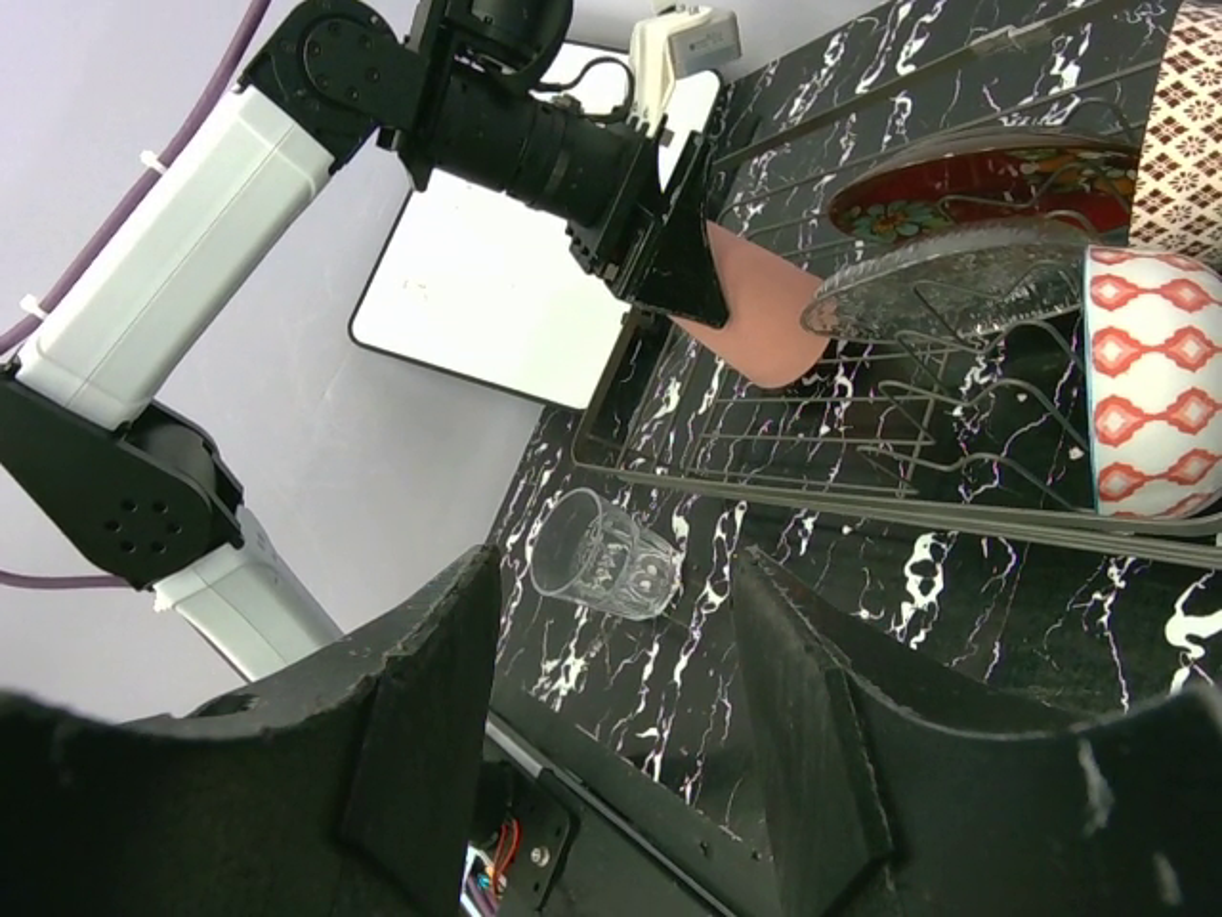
Between the plate at x=965, y=281 and the cup at x=596, y=558, the one lying at greater depth is the cup.
The cup at x=596, y=558 measures 7.5 cm across.
End to end, the cup at x=596, y=558 spans about 11.4 cm.
From the look of it, the dish rack is 44.4 cm from the camera.
The cup at x=596, y=558 and the plate at x=965, y=281 sit about 31.0 cm from each other.
